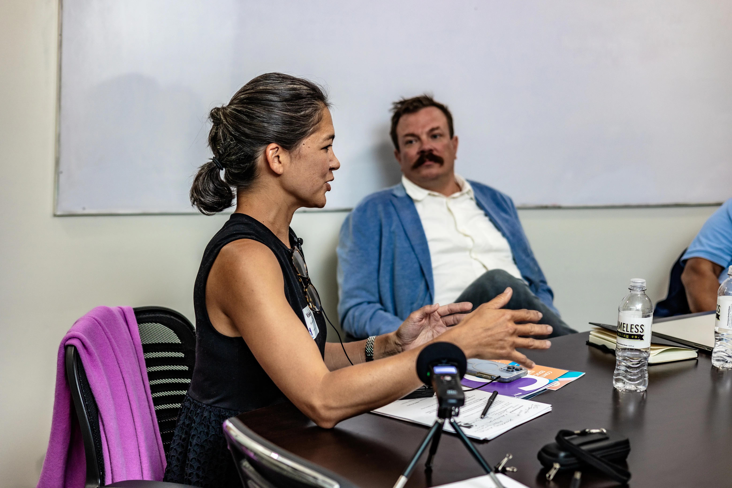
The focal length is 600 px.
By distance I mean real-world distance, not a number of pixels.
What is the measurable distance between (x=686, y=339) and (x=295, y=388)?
3.62 feet

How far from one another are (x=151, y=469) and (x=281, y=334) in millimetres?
517

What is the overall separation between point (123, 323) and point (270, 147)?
526 mm

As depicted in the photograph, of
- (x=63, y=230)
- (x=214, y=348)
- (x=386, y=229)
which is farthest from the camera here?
(x=386, y=229)

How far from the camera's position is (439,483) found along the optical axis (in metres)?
0.79

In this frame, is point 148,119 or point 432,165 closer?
point 148,119

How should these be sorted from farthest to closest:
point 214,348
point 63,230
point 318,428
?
point 63,230
point 214,348
point 318,428

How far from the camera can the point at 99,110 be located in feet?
6.33

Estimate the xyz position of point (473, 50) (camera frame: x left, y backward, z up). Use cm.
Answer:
(-50, -278, 90)

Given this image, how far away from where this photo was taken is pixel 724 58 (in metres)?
3.35

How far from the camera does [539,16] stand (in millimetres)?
2908

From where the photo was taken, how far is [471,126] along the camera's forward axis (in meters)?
2.85

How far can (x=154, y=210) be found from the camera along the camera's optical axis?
6.85 ft

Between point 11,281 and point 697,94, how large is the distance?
3421 mm

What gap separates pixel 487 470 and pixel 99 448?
760mm

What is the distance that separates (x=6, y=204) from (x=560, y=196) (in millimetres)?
2455

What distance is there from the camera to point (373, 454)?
886 millimetres

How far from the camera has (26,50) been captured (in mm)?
1808

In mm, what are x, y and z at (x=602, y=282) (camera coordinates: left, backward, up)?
(-1295, -3273, -211)

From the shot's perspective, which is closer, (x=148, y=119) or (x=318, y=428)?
(x=318, y=428)

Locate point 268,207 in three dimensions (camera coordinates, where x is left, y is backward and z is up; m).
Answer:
(0.21, -1.30, 0.08)

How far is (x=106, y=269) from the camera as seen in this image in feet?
6.61
